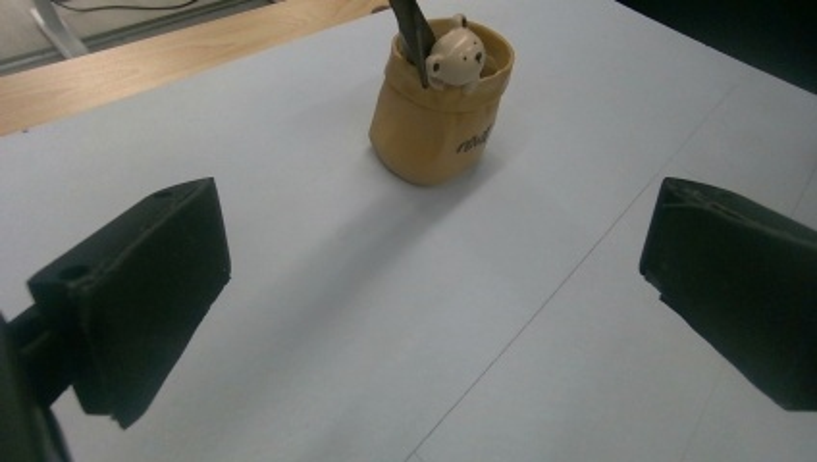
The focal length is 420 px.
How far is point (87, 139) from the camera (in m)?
0.263
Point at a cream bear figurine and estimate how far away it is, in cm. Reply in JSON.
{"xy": [455, 60], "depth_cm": 20.3}
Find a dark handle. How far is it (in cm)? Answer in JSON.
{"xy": [413, 33], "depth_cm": 20.1}
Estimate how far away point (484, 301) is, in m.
0.235
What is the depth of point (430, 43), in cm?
21.2
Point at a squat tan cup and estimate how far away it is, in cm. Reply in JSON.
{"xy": [438, 120], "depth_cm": 23.8}
